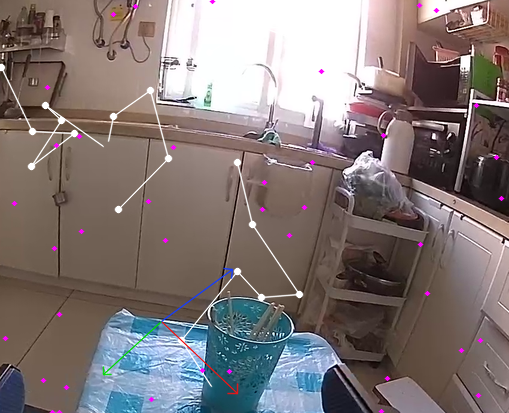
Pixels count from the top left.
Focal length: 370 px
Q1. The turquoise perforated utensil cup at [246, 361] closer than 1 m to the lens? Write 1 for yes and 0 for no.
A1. 1

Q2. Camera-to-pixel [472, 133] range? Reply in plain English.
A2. The range from the camera to pixel [472, 133] is 1.38 m.

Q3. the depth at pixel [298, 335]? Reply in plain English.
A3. The camera is separated from pixel [298, 335] by 0.80 m.

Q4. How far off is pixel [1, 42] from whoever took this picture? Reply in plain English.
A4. From the viewpoint of this photo, pixel [1, 42] is 1.54 m away.

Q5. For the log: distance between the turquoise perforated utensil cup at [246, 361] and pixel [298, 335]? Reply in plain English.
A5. The 3D distance between the turquoise perforated utensil cup at [246, 361] and pixel [298, 335] comes to 0.33 m.

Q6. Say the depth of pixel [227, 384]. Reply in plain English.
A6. Seen from the camera, pixel [227, 384] lies at a depth of 0.51 m.

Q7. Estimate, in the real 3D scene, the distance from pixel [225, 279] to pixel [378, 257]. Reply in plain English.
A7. A string stretched from pixel [225, 279] to pixel [378, 257] would measure 0.66 m.

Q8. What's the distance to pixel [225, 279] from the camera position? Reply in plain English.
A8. The camera depth at pixel [225, 279] is 1.57 m.

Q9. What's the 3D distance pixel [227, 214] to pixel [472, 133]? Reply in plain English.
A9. The distance from pixel [227, 214] to pixel [472, 133] is 1.14 m.

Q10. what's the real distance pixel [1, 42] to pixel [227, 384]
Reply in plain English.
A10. The real-world distance between pixel [1, 42] and pixel [227, 384] is approximately 2.06 m.

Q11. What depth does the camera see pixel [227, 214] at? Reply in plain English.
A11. The depth of pixel [227, 214] is 1.50 m.

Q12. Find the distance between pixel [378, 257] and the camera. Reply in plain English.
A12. Pixel [378, 257] is at a depth of 1.45 m.

